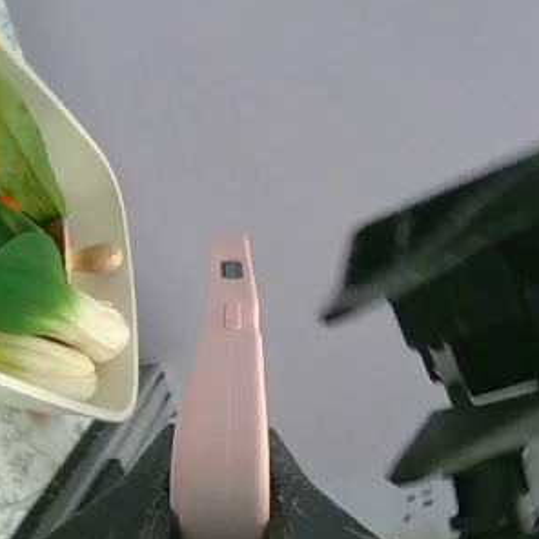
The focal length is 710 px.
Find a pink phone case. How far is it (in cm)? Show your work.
Location: (219, 477)
Opposite edges: (173, 506), (268, 506)
Size in pixels = 268 - 173 = 95 px
Real size: about 1.3 cm
Distance = focal length * real size / size in pixels = 710 * 1.3 / 95 = 9.7 cm
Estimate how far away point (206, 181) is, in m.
0.84
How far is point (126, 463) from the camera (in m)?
0.78
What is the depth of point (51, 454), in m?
0.65
